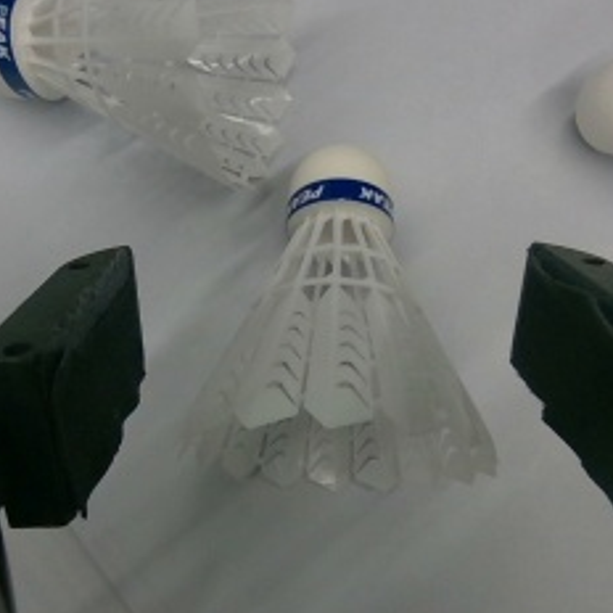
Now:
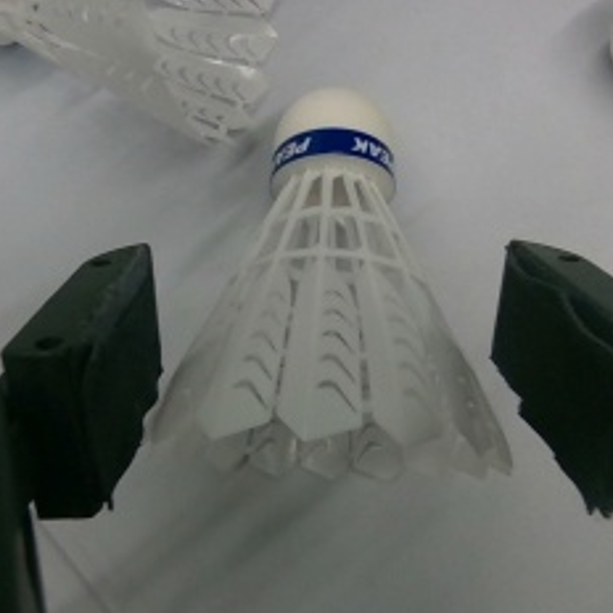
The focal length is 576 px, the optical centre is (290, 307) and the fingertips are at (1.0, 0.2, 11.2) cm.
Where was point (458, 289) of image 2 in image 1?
[449, 318]
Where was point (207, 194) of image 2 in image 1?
[228, 232]
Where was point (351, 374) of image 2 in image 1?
[364, 377]
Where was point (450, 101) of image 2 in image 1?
[440, 160]
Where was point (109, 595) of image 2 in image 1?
[130, 596]
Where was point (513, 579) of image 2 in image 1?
[512, 587]
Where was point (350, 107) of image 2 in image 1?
[356, 161]
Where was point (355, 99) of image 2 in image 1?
[361, 154]
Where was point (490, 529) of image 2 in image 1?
[486, 539]
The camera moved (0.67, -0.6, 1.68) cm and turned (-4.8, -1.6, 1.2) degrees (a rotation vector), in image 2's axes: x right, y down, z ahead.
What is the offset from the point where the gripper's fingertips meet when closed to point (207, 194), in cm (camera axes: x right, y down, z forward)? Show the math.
Same point in image 1: (228, 232)
Lens distortion: small
Without the rotation = (228, 232) rotated by (4.8, 1.6, -1.2) degrees = (241, 184)
Parallax in x = 241 - 207 = 34 px
Pixels from centre = 241 - 290 = -49 px
Depth = (focal length × move right - pixels from centre × move ahead) / parallax = (576 × 0.67 - (-49) × 1.68) / 34 = (385.92 - (-82.32)) / 34 = 468.24 / 34 = 13.8 cm
Right of the camera = (x - centre x) × depth / focal length = (207 - 290) × 13.8 / 576 = -2.0 cm
Down from the camera = (y - centre y) × depth / focal length = (194 - 307) × 13.8 / 576 = -2.7 cm
Offset = (right, down, depth) - fingertips = (-2.0, -2.7, 13.8) - (1.0, 0.2, 11.2) = (-3.0, -2.9, 2.6) cm
Between the fingers? no
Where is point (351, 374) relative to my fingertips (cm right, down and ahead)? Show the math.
Same point in image 1: (364, 377)
Lens distortion: small
Without the rotation = (364, 377) rotated by (4.8, 1.6, -1.2) degrees = (381, 327)
Parallax in y = 327 - 374 = -47 px
Pixels from centre = 327 - 307 = 20 px
Depth = (focal length × move down - pixels from centre × move ahead) / parallax = (576 × (-0.6) - 20 × 1.68) / (-47) = (-345.6 - 33.6) / (-47) = -379.2 / (-47) = 8.1 cm
Right of the camera = (x - centre x) × depth / focal length = (351 - 290) × 8.1 / 576 = 0.9 cm
Down from the camera = (y - centre y) × depth / focal length = (374 - 307) × 8.1 / 576 = 0.9 cm
Offset = (right, down, depth) - fingertips = (0.9, 0.9, 8.1) - (1.0, 0.2, 11.2) = (-0.1, 0.7, -3.1) cm
Between the fingers? maybe
